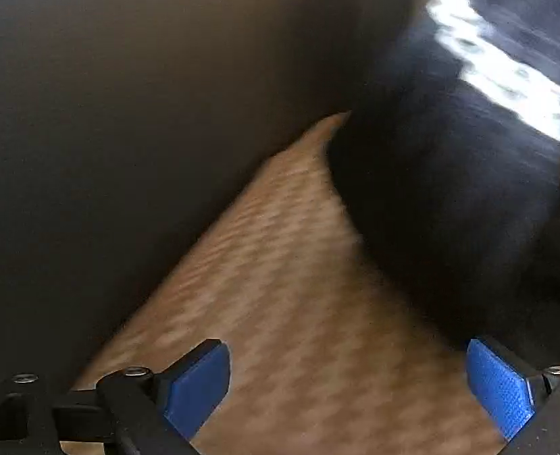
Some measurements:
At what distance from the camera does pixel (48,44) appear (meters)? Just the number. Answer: 0.195
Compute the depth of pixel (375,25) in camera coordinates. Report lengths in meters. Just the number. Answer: 0.543
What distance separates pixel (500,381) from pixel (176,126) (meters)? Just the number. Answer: 0.232
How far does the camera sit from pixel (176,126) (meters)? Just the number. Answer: 0.286
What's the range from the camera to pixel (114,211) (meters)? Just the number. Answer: 0.242
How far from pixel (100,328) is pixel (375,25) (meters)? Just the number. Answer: 0.460
